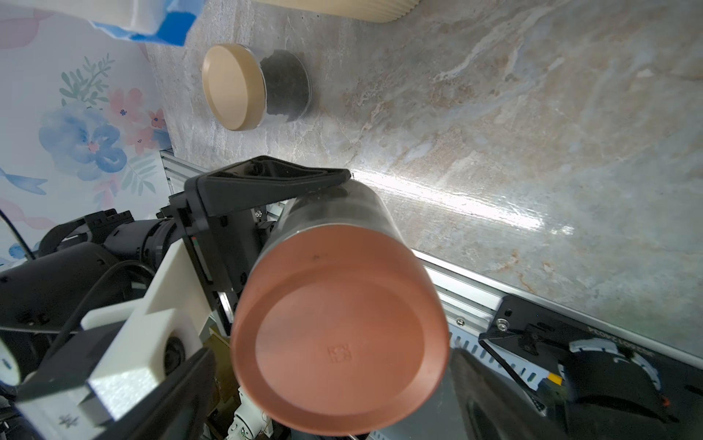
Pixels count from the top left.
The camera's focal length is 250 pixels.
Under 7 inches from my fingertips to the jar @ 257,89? no
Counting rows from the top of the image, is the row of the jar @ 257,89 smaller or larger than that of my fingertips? smaller
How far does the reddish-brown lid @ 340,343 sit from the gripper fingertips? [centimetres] 1.8 centimetres
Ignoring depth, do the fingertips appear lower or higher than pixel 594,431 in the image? higher
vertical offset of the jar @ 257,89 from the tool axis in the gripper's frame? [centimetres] up by 8.7 centimetres
